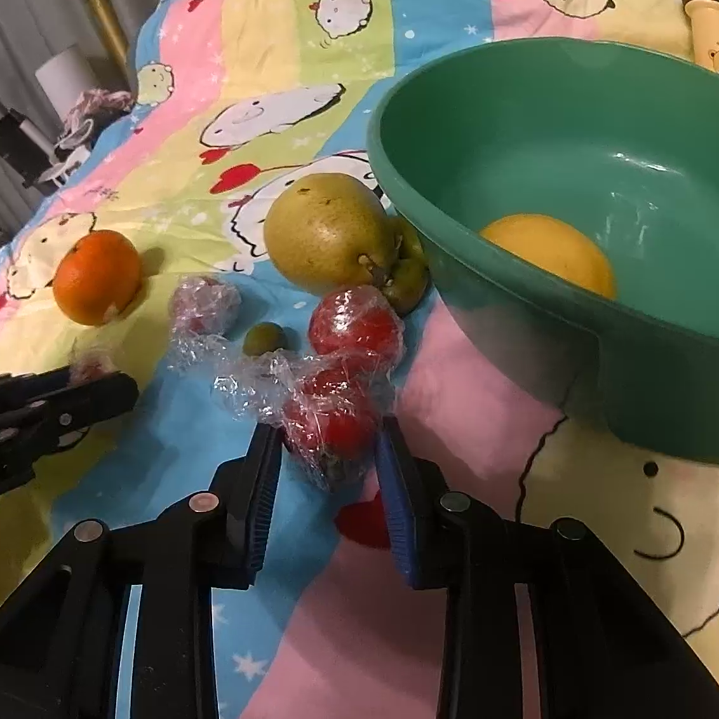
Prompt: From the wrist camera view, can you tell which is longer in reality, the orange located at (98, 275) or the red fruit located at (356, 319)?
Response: the orange

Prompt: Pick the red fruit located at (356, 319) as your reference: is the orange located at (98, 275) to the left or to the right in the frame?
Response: left

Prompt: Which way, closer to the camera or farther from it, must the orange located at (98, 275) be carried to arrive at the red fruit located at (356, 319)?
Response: closer

